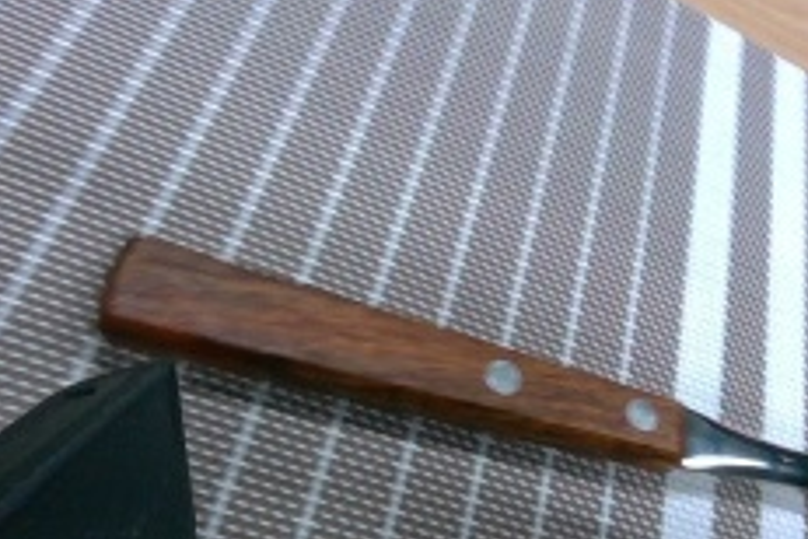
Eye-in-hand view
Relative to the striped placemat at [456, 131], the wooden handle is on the left in the image.
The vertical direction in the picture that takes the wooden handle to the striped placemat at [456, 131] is up.
